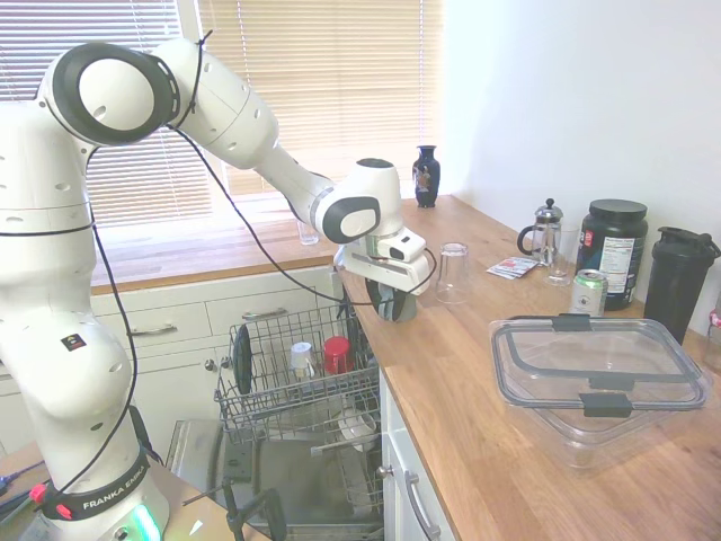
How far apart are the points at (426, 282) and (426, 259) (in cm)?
4.4
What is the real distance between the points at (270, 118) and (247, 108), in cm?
4.2
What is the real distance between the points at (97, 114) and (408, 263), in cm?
53.8
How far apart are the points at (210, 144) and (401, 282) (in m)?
0.44
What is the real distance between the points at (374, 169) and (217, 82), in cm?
29.5
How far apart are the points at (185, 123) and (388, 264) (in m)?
0.45
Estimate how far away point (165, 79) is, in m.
0.50
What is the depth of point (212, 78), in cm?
56.4
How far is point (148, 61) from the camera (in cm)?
48.3
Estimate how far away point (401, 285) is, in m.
0.88
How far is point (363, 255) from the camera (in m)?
0.91
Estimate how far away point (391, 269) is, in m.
0.88
